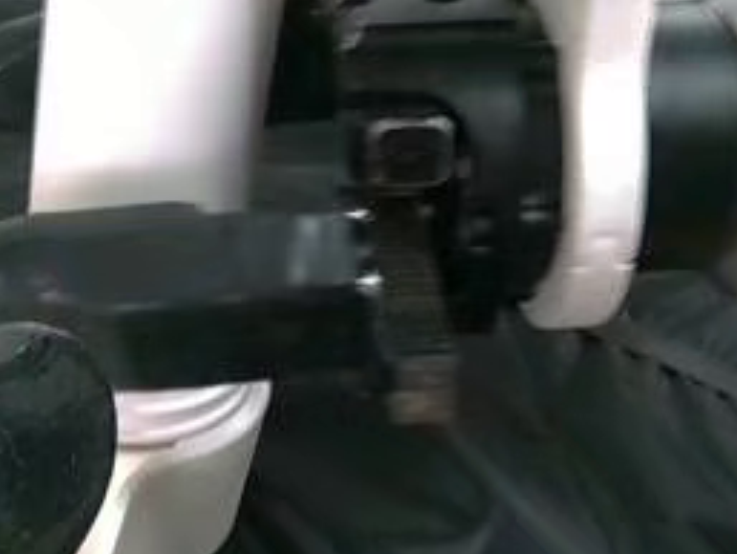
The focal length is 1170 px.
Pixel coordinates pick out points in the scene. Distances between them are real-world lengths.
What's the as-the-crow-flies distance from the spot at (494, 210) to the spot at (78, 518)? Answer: Approx. 9.6 centimetres
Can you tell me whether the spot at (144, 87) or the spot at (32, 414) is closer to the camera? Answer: The spot at (32, 414)
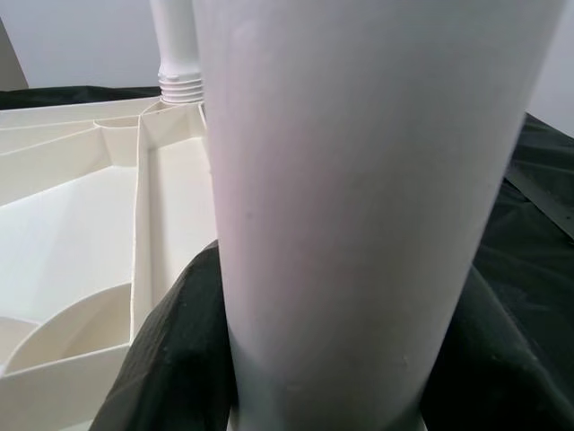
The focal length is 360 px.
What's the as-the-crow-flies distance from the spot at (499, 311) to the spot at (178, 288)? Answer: Approx. 5.4 centimetres
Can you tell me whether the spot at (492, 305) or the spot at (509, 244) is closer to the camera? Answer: The spot at (492, 305)
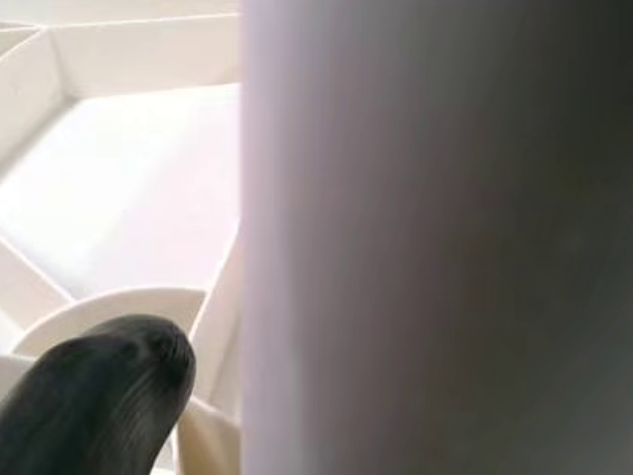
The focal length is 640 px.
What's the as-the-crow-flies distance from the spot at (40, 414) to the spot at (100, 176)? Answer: Approx. 21.4 centimetres
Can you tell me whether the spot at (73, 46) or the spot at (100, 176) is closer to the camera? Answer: The spot at (100, 176)
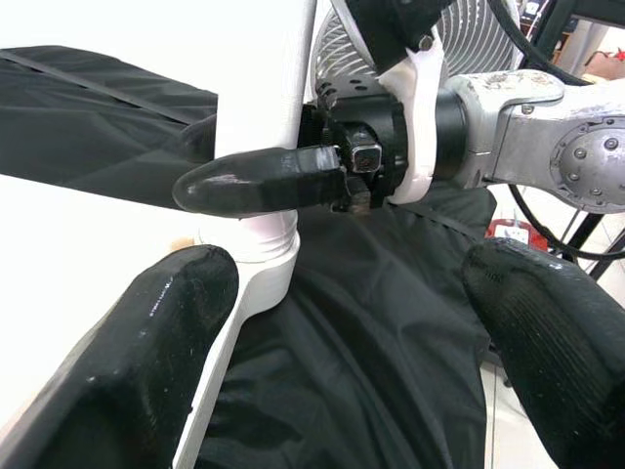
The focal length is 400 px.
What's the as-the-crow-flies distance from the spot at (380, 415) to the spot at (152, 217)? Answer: Approx. 17.4 centimetres
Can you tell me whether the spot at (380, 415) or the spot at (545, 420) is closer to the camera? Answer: The spot at (545, 420)
